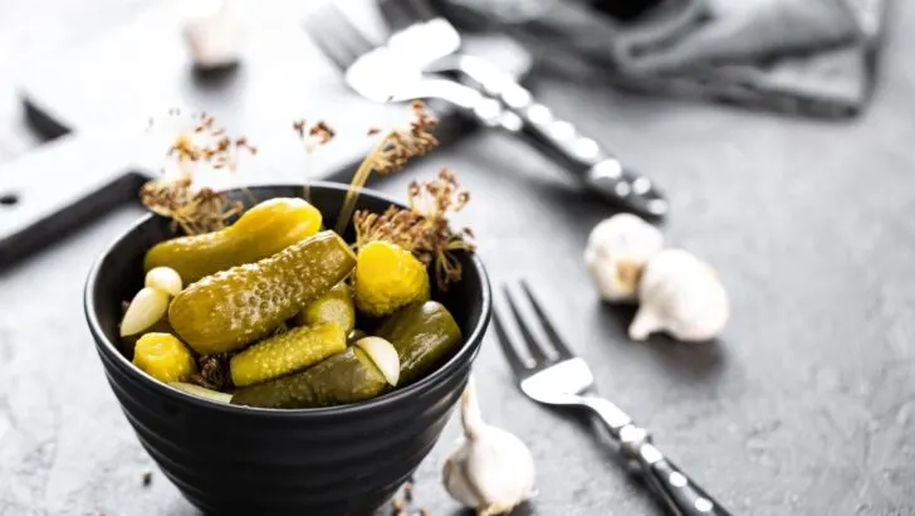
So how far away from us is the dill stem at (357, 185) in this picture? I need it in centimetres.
63.2 cm.
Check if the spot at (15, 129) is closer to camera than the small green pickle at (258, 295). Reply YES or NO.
NO.
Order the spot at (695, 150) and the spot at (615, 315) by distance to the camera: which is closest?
The spot at (615, 315).
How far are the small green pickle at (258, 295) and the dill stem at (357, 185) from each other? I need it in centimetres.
7.8 cm.
